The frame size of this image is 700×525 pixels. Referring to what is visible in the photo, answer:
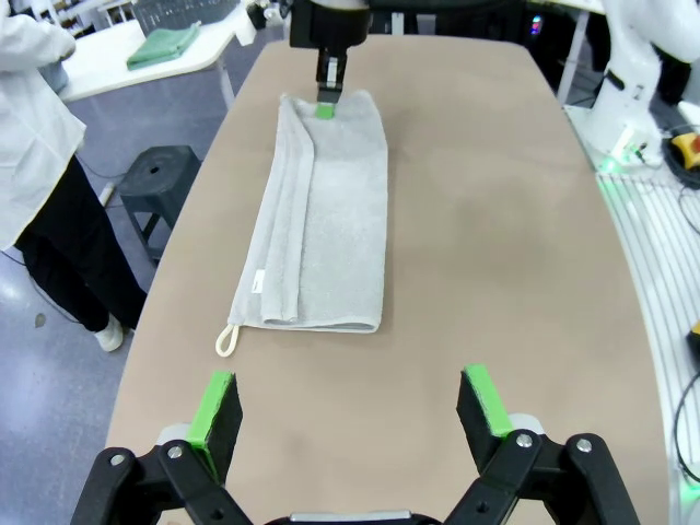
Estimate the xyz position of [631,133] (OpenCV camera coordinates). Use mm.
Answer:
(592, -285, 649)

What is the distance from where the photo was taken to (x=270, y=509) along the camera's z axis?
307 millimetres

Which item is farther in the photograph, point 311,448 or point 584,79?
point 584,79

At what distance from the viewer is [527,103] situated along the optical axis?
0.618 meters

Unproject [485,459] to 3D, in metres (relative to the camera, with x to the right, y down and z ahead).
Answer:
(0.039, 0.054, 0.100)

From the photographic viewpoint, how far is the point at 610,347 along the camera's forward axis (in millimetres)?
366

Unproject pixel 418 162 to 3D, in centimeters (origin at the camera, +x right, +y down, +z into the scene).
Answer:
(9.6, -15.0, 53.6)

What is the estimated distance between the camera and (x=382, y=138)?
1.841 ft

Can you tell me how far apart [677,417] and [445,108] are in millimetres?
626

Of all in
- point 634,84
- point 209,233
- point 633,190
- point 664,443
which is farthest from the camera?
point 633,190

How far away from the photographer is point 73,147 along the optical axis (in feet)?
2.454

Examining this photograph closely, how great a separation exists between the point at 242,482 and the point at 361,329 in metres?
0.194

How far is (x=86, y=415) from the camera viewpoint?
4.024 ft

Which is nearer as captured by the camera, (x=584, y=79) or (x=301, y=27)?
(x=301, y=27)

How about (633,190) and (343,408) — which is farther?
(633,190)

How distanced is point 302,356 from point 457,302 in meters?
0.172

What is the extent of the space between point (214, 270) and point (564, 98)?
7.070 ft

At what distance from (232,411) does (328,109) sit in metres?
0.423

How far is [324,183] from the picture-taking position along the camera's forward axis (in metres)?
0.524

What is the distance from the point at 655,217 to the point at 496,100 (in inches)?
16.30

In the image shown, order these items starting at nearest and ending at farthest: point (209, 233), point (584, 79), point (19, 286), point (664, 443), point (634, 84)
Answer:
1. point (664, 443)
2. point (209, 233)
3. point (634, 84)
4. point (19, 286)
5. point (584, 79)

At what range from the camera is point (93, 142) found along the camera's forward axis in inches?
87.30

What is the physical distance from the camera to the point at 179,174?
1276 mm
